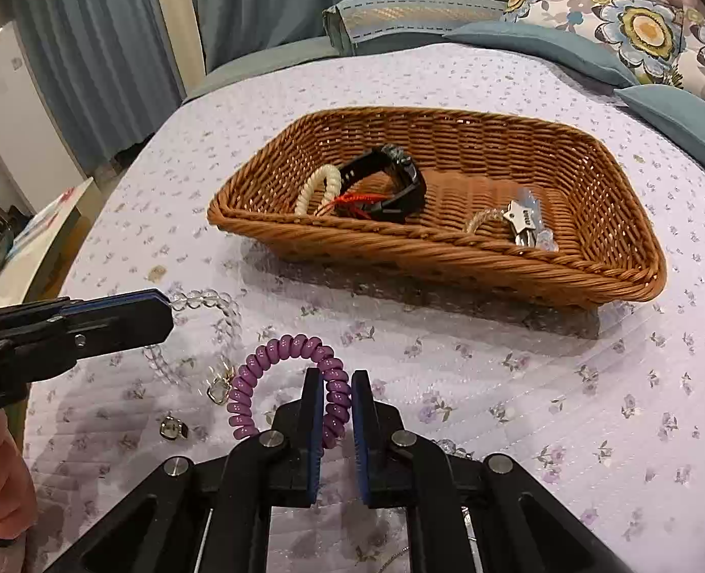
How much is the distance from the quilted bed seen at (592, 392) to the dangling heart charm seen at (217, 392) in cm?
~21.5 centimeters
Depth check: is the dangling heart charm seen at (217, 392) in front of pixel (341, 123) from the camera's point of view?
yes
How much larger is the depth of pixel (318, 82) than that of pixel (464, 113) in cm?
~35.1 centimeters
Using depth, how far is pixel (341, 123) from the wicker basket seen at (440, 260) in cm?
~21.4 centimeters
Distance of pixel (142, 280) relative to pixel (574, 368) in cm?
~33.0 centimeters
